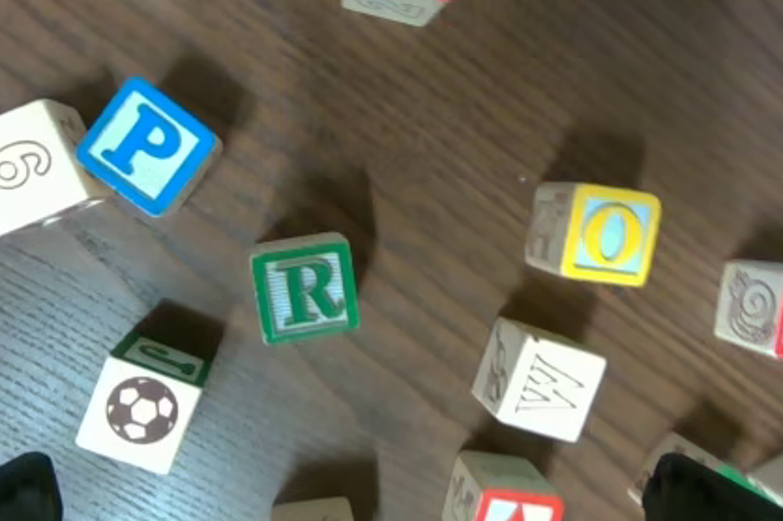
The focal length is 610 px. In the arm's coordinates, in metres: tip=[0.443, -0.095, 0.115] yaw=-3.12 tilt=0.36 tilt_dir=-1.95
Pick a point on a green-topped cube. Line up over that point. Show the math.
Green-topped cube: pixel (302, 272)
Going straight down, the gripper lands at: (300, 347)
Gap right in the picture: about 0.000 m
Gap up in the picture: about 0.023 m
Picture right, in the arm's axes = (cos(yaw), sin(yaw)) = (cos(-3.12), sin(-3.12)) = (-1.000, -0.022)
Picture up, in the arm's axes = (-sin(yaw), cos(yaw)) = (0.022, -1.000)
Move = gap right * picture right + gap up * picture up = 0.000 * (-1.000, -0.022) + 0.023 * (0.022, -1.000) = (0.001, -0.023) m
Goal = tip + move = (0.443, -0.095) + (0.001, -0.023) = (0.444, -0.118) m
Distance to move = sqrt(0.001^2 + (-0.023)^2) = 0.023 m
Lined up to begin with (within 0.02 m)? 0.023 >= 0.02, so no
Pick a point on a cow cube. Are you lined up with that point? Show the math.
Cow cube: pixel (502, 506)
Going straight down, the gripper lands at: (300, 347)
Gap right in the picture: about 0.068 m
Gap up in the picture: about -0.056 m
Picture right, in the arm's axes = (cos(yaw), sin(yaw)) = (cos(-3.12), sin(-3.12)) = (-1.000, -0.022)
Picture up, in the arm's axes = (-sin(yaw), cos(yaw)) = (0.022, -1.000)
Move = gap right * picture right + gap up * picture up = 0.068 * (-1.000, -0.022) + (-0.056) * (0.022, -1.000) = (-0.069, 0.055) m
Goal = tip + move = (0.443, -0.095) + (-0.069, 0.055) = (0.374, -0.040) m
Distance to move = sqrt((-0.069)^2 + 0.055^2) = 0.088 m
Lined up (within 0.02 m)? 0.088 >= 0.02, so no
